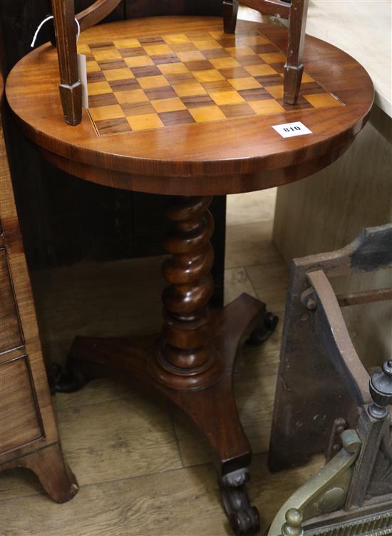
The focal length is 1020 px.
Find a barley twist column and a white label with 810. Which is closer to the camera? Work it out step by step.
Barley twist column: at (188, 298), depth ≈ 174.0 cm
White label with 810: at (291, 129), depth ≈ 143.1 cm
Depths: 143.1 < 174.0
Closer: white label with 810
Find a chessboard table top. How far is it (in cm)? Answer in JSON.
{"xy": [192, 105], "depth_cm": 149.4}
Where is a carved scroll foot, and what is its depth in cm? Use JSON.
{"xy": [65, 379], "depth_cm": 194.5}
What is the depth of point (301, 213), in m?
2.174
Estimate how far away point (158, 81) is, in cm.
156.3
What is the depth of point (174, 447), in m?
1.843
